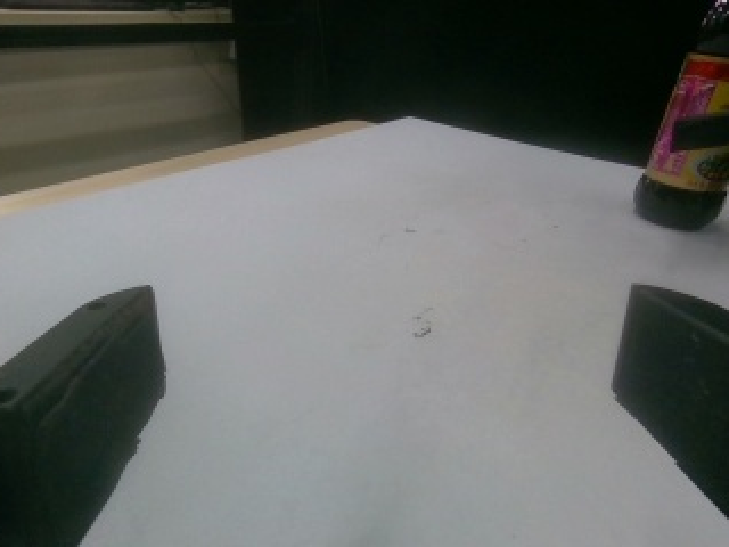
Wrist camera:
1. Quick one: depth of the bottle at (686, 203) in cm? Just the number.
40.7
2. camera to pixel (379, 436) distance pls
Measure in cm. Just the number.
20.4
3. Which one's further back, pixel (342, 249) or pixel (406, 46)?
pixel (406, 46)
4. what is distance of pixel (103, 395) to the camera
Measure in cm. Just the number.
6.9
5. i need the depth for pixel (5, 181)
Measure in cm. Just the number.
128.0
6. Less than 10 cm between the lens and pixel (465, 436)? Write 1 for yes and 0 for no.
0
